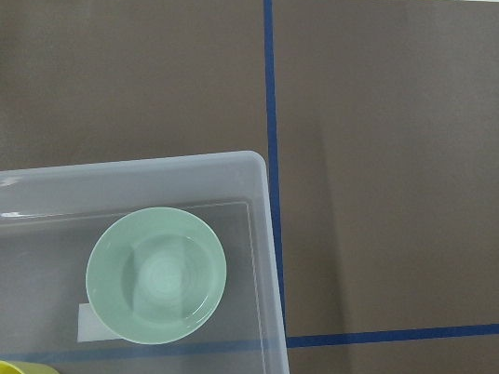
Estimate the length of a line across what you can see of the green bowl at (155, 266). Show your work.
Physical size ≈ 12.2 cm
Opposite edges: (155, 207), (155, 343)
Size in pixels = 343 − 207 = 136 px
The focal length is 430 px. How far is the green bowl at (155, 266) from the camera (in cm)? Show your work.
Depth = focal length × physical size / size in pixels = 430 × 12.2 / 136 = 38.6 cm
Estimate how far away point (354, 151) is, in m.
0.478
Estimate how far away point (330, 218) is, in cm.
45.6
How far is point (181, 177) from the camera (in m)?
0.381
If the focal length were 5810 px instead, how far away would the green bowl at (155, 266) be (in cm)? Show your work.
Depth = focal length × physical size / size in pixels = 5810 × 12.2 / 136 = 521.2 cm
